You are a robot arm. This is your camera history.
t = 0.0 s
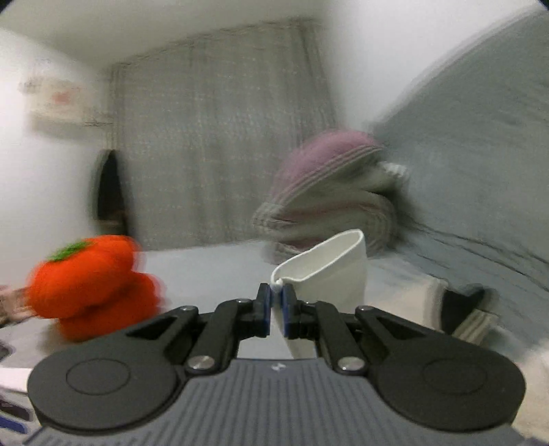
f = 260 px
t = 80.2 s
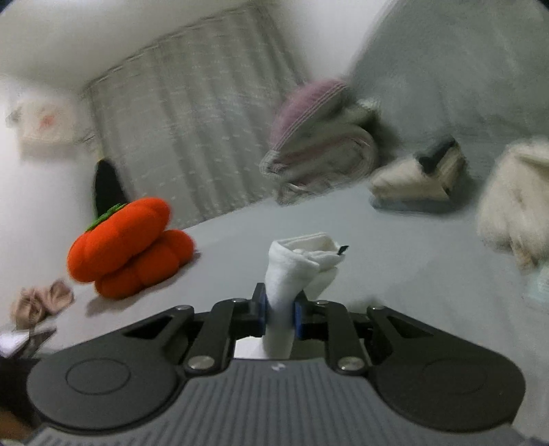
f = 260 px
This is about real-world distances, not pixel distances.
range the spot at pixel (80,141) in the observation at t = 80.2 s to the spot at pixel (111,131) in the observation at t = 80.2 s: 0.37 m
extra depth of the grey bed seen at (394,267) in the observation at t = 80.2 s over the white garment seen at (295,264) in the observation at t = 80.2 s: 0.18 m
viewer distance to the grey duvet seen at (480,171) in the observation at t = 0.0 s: 0.44 m
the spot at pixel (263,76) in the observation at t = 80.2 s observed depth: 2.29 m
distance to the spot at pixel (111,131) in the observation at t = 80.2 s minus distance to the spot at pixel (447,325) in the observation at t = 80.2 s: 1.96 m
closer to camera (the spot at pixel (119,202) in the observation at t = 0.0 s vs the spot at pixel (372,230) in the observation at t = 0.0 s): The spot at pixel (372,230) in the observation at t = 0.0 s
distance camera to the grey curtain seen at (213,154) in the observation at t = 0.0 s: 2.17 m
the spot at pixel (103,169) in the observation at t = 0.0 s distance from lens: 2.01 m
